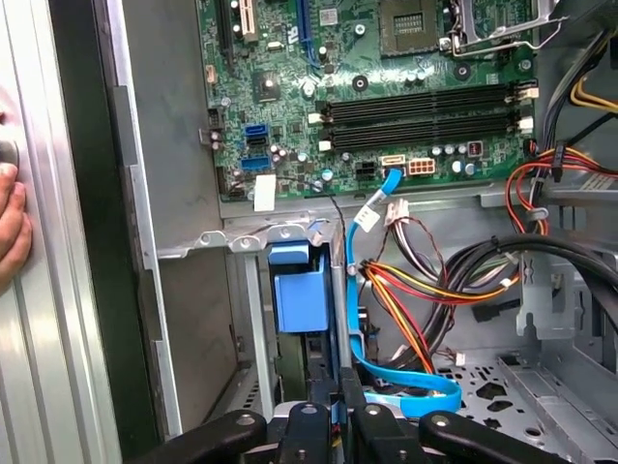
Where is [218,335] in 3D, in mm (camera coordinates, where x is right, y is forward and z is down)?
(-69, 289, 79)

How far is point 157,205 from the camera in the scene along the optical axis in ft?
0.731

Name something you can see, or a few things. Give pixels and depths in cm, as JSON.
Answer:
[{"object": "disk", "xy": [300, 299], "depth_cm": 16.9}]

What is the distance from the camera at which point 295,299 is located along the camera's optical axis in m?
0.169

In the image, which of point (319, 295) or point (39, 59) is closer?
point (319, 295)

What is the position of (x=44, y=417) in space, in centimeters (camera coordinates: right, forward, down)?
(-26.5, 37.5, 18.5)

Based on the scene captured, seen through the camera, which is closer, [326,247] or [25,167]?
[326,247]

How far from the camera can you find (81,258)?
1.158 feet

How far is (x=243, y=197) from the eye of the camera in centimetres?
31.1

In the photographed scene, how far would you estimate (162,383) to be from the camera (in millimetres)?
170

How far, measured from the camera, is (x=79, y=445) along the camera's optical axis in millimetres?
375

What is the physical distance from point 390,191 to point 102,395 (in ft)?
1.104

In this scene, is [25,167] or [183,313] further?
[25,167]

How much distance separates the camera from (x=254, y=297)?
17.5 centimetres

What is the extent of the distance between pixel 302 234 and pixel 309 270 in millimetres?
18

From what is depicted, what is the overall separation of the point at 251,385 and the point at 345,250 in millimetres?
125

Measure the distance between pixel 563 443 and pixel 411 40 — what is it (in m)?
0.278

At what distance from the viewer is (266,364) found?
7.05 inches
